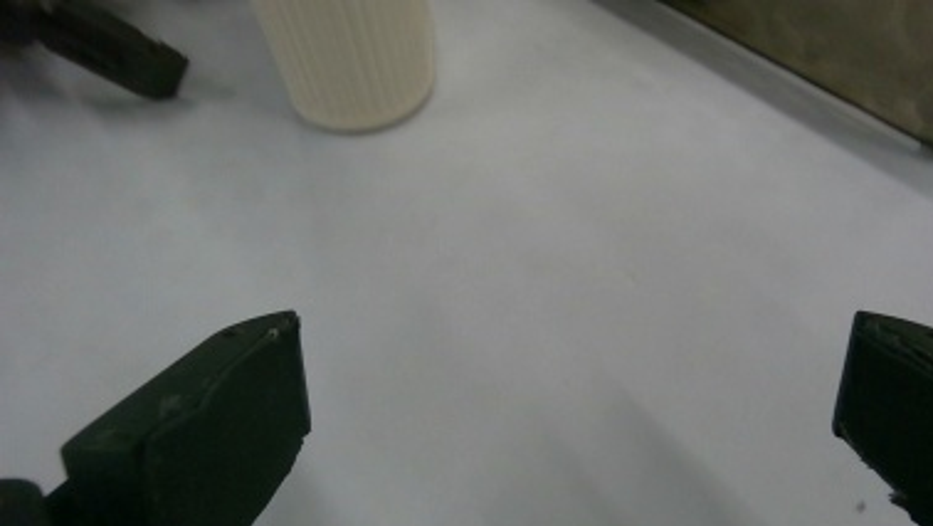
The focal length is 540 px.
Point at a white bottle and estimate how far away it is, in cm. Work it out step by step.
Location: (351, 45)
Endpoints: (277, 65), (433, 65)
Size in pixels = 433 - 277 = 156 px
Physical size ~ 5.4 cm
Depth = focal length * physical size / size in pixels = 540 * 5.4 / 156 = 18.7 cm
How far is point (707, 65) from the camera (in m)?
0.218
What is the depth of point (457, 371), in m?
0.147
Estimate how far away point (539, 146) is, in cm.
19.4
